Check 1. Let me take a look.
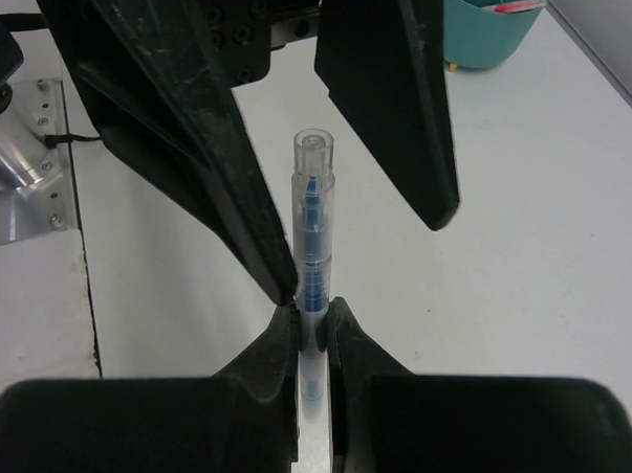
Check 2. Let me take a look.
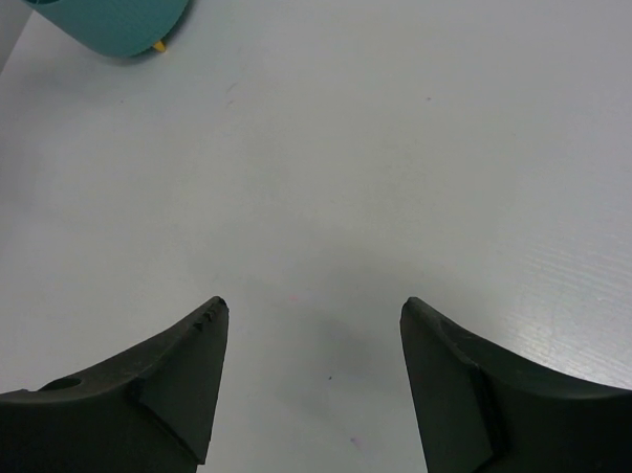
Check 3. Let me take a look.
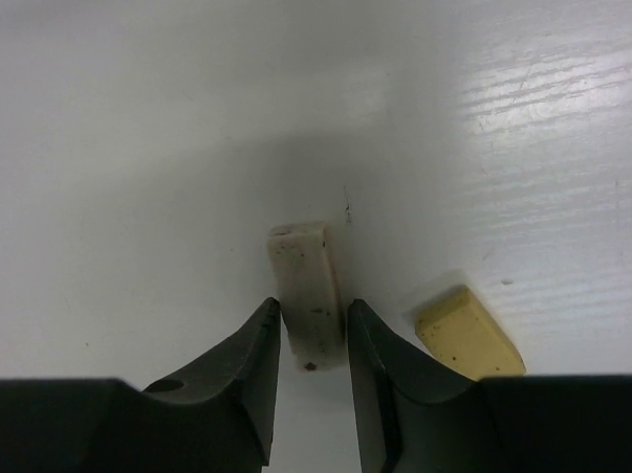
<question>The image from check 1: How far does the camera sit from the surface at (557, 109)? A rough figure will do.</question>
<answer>53 centimeters.</answer>
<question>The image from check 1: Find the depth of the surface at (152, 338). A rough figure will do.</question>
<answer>35 centimeters.</answer>
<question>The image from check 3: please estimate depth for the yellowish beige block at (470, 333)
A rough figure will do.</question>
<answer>13 centimeters.</answer>
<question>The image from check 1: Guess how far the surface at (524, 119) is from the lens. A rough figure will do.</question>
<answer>52 centimeters.</answer>
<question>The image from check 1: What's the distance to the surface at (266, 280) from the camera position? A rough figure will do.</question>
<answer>10 centimeters.</answer>
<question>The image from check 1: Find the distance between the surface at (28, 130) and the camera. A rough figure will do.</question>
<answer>38 centimeters.</answer>
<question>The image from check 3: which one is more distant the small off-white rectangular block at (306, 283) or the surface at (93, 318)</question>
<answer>The surface at (93, 318).</answer>
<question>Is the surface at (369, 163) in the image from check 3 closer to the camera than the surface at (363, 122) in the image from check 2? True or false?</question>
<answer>True.</answer>
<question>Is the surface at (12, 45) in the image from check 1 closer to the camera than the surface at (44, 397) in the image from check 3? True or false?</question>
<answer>False.</answer>
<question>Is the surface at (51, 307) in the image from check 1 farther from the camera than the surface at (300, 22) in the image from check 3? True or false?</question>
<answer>True.</answer>
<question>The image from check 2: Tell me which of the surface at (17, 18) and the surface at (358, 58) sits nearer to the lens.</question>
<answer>The surface at (358, 58).</answer>
